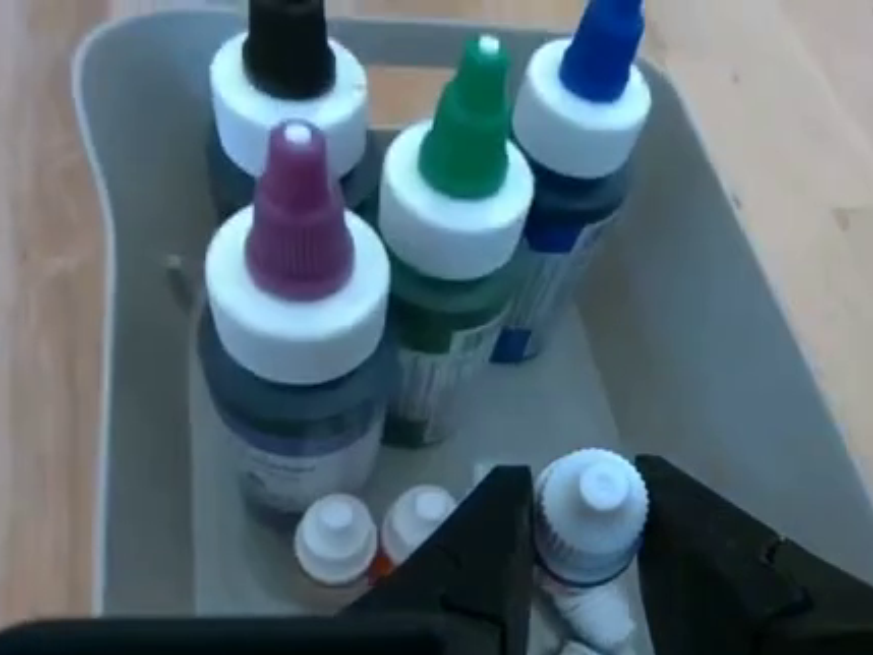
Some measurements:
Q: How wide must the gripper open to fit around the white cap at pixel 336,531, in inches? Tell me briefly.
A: About 0.7 inches, judging by the image.
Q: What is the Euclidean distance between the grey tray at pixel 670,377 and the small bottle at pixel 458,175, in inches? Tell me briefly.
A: The distance is about 3.8 inches.
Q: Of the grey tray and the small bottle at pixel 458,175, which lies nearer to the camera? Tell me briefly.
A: I'd say the small bottle.
